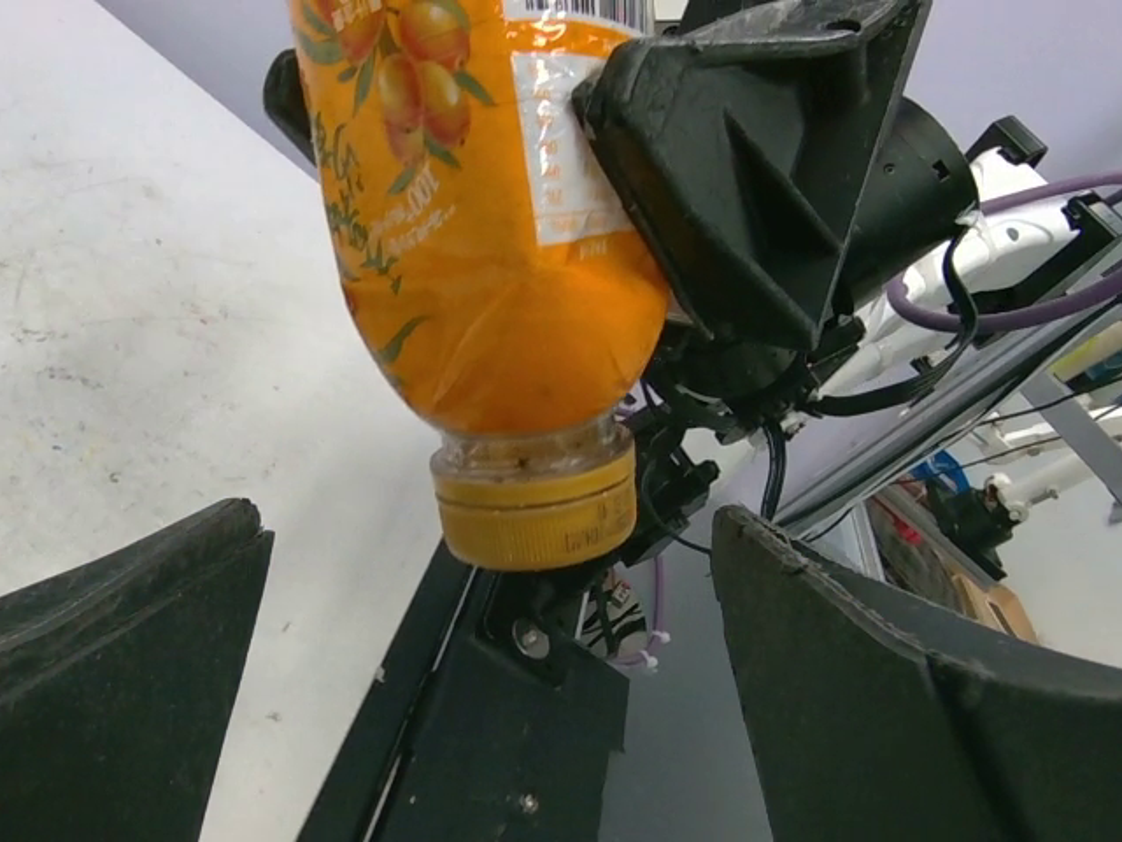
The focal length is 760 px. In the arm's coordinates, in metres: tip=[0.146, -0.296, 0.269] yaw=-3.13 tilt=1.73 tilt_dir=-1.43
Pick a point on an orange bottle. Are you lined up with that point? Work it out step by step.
Orange bottle: pixel (505, 293)
Going straight down, the gripper lands at: (483, 516)
Error right in the picture ≈ -0.026 m (measured in the arm's xy plane; from this camera angle, the point appears right of the landing spot)
Error up in the picture ≈ -0.001 m
Picture right, in the arm's axes = (cos(yaw), sin(yaw)) = (cos(-3.13), sin(-3.13)) = (-1.000, -0.012)
Picture up, in the arm's axes = (-sin(yaw), cos(yaw)) = (0.012, -1.000)
Move = error right × picture right + error up × picture up = -0.026 × (-1.000, -0.012) + (-0.001) × (0.012, -1.000) = (0.026, 0.001) m
New position = tip + move = (0.146, -0.296) + (0.026, 0.001) = (0.172, -0.295) m
Length of the move = √(0.026² + 0.001²) = 0.026 m
Lined up (within 0.02 m)? 0.026 ≥ 0.02, so no
